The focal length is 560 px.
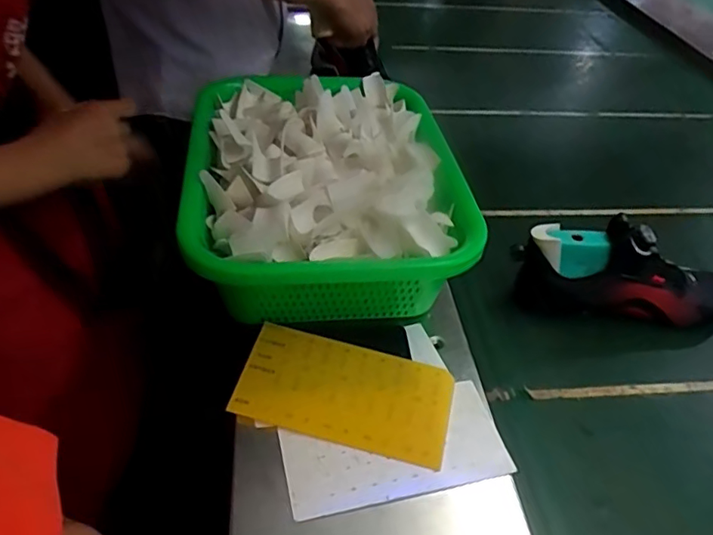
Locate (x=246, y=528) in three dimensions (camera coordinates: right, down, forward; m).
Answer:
(-0.084, 0.200, 0.426)

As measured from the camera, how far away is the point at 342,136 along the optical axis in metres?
0.623

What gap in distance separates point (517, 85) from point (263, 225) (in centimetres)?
95.4

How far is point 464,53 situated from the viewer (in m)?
1.208

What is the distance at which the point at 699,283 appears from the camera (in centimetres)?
64.5

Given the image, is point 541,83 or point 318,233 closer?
point 318,233

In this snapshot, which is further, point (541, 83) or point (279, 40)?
point (541, 83)

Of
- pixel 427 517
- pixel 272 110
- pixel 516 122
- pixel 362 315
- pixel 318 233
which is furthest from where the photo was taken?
pixel 516 122

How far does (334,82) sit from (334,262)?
1.269ft

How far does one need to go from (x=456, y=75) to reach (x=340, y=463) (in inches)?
37.88

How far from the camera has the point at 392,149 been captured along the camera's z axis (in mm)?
651

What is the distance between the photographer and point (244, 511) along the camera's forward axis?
0.437 meters

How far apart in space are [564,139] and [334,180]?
2.241ft

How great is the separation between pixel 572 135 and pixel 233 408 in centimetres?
88.7

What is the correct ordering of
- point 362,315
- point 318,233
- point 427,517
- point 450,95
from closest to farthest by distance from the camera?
point 427,517 → point 318,233 → point 362,315 → point 450,95

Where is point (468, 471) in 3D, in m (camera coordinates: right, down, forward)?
(0.096, 0.174, 0.476)

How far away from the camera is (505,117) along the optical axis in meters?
1.078

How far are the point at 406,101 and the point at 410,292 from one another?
308 mm

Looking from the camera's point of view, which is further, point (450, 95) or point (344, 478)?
point (450, 95)

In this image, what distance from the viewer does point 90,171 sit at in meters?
0.483

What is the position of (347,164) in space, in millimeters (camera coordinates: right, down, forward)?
(-10, -114, 617)

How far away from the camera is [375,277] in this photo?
50.2 centimetres

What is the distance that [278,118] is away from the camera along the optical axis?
2.134 feet
